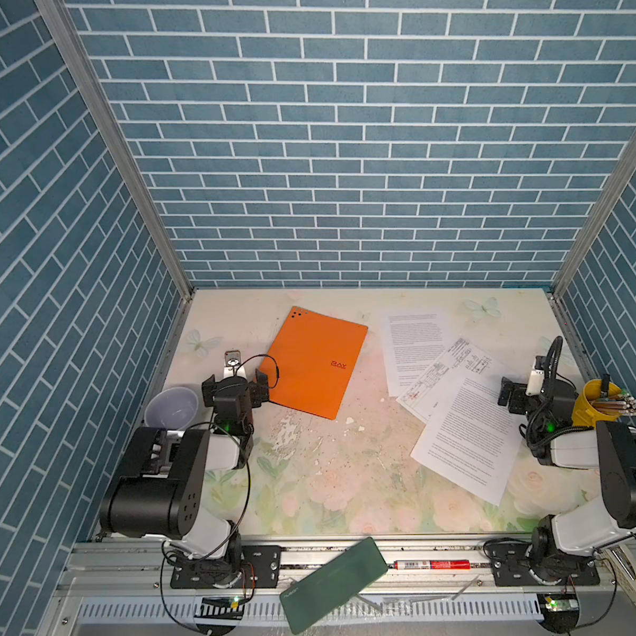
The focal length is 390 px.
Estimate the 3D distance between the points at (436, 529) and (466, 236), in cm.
76.8
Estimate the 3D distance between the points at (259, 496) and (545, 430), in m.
0.604
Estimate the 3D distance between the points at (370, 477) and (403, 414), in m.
0.174
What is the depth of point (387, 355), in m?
1.085
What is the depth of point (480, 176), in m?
0.990
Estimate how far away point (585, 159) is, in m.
0.955
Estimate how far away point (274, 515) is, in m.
0.814
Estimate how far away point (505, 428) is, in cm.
94.4
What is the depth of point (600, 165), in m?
0.969
